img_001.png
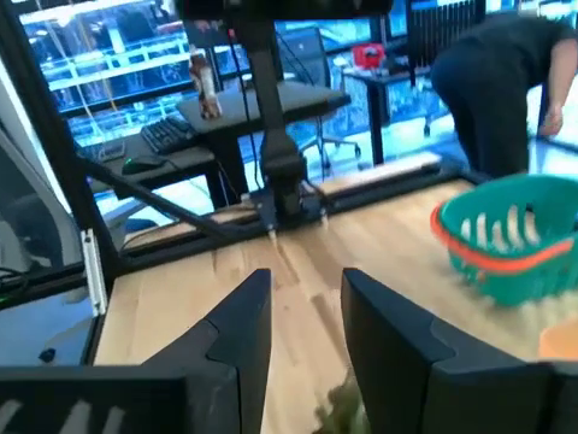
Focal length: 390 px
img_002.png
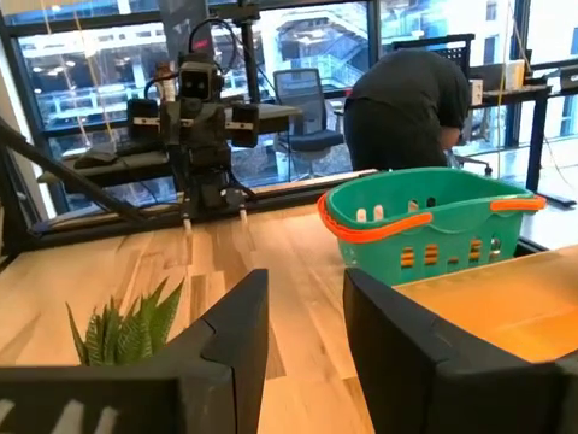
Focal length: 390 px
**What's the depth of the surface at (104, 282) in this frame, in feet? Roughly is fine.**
2 feet

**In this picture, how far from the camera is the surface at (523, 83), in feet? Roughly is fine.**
9 feet

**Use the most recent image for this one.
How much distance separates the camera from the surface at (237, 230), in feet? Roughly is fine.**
2 feet

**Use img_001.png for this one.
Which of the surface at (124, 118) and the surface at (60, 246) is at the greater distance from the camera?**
The surface at (124, 118)

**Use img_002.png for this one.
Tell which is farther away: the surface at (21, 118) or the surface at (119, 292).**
The surface at (21, 118)

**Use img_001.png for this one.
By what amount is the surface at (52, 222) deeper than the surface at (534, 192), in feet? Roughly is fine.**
3 feet

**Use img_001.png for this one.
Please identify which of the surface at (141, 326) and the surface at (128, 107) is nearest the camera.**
The surface at (141, 326)

